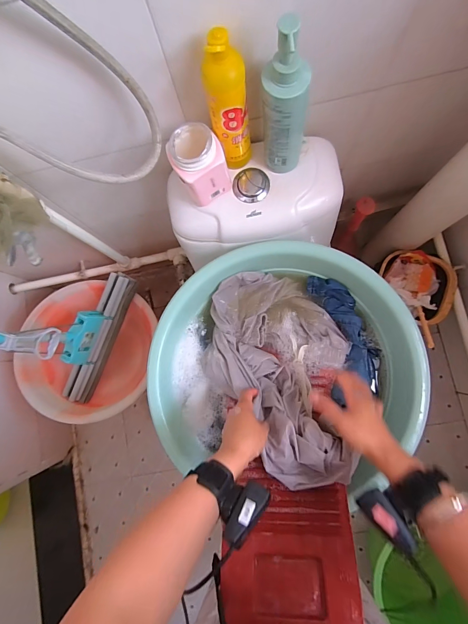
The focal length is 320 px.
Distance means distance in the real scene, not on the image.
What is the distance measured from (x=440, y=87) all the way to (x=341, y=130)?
17.3cm

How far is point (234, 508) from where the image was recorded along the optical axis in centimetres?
37.7

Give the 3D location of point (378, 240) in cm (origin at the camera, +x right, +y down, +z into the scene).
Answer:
(45.4, -22.6, 100.7)

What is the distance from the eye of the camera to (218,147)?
50.1 cm

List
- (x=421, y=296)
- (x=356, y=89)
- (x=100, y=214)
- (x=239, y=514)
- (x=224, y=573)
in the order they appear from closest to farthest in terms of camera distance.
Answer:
(x=239, y=514)
(x=224, y=573)
(x=356, y=89)
(x=100, y=214)
(x=421, y=296)

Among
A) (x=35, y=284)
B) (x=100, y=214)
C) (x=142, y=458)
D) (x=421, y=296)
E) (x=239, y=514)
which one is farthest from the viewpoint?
(x=142, y=458)

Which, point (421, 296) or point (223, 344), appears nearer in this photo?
point (223, 344)

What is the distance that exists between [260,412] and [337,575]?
244 mm

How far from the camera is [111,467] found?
45.95 inches

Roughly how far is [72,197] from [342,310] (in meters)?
0.631

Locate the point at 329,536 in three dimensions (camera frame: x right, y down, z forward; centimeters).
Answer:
(14.2, 33.4, 47.8)

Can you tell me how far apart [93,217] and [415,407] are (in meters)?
0.820

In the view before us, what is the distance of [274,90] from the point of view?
1.360 ft

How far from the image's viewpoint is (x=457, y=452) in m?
1.056

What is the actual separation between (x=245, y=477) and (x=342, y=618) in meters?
0.212

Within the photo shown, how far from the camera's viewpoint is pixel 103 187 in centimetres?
76.7

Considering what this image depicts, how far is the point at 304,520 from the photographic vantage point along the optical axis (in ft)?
1.610

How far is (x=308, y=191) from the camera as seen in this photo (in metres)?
0.580

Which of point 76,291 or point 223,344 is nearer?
point 223,344

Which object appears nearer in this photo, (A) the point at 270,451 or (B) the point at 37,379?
(A) the point at 270,451

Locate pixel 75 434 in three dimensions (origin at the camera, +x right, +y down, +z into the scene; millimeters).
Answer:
(-583, 448, 1177)

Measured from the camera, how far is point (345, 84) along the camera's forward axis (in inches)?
19.80

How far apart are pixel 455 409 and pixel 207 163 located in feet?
3.672
